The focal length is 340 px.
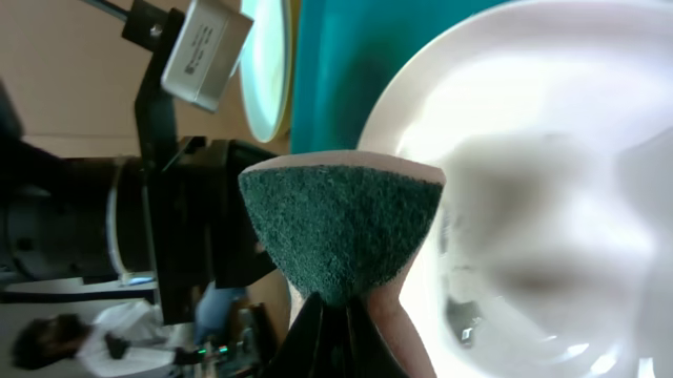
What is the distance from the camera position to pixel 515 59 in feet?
0.40

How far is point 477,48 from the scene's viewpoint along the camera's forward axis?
0.13m

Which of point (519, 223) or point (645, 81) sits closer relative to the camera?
point (645, 81)

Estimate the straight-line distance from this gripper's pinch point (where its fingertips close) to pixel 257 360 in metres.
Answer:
0.42

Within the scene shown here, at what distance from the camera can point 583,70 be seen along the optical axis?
0.340 ft

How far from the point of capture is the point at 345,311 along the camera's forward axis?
3.24 inches

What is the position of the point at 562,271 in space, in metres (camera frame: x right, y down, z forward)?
(0.076, 0.028, 0.112)

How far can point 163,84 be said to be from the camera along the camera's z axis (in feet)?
0.43

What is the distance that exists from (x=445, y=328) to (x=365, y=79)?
146 millimetres

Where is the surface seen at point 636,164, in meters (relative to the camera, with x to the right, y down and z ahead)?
(0.084, -0.006, 0.093)

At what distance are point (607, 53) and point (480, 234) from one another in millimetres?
75

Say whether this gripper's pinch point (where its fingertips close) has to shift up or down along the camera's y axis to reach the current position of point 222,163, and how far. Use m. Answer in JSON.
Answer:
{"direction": "up", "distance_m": 0.045}

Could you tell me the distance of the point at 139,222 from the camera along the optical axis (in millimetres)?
142

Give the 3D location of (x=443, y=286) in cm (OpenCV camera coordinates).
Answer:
(5.1, 4.6, 16.0)

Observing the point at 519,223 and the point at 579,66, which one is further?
the point at 519,223

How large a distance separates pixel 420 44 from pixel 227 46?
9.1cm

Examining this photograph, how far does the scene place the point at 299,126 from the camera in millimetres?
293

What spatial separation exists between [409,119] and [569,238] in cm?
8.7

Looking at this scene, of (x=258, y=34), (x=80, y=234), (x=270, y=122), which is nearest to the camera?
(x=80, y=234)

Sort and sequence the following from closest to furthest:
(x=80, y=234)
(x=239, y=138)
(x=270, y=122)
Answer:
(x=80, y=234)
(x=270, y=122)
(x=239, y=138)

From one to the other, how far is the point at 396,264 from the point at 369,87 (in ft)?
0.46

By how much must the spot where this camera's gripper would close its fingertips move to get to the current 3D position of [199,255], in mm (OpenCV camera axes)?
(-53, -8, 40)

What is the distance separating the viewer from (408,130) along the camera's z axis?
0.17 meters

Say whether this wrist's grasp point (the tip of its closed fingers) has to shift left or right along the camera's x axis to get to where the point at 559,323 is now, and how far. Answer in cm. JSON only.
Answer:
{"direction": "right", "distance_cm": 7.7}

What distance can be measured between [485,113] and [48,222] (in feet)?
0.58

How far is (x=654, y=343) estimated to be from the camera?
92mm

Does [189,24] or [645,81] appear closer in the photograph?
[645,81]
